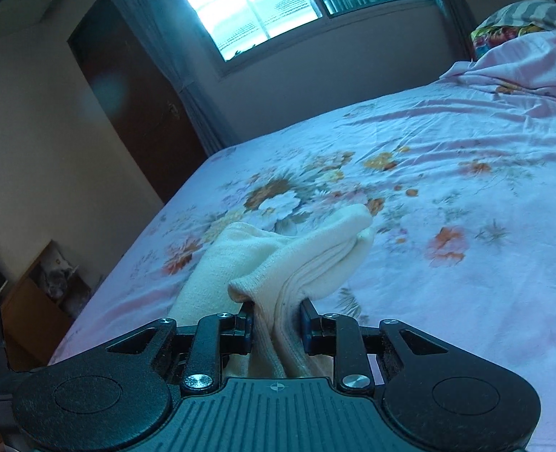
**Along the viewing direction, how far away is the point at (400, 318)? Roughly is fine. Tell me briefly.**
234 millimetres, roughly.

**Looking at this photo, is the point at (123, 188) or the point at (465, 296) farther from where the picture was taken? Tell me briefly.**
It would be the point at (123, 188).

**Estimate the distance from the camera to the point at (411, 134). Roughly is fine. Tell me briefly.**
About 535 millimetres.

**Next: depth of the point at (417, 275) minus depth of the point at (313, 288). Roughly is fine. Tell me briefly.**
Around 132 millimetres deeper.

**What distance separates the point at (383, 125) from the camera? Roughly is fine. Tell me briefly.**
647 millimetres or so.

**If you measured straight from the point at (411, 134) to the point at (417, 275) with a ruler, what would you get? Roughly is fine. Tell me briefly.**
It's about 406 millimetres.

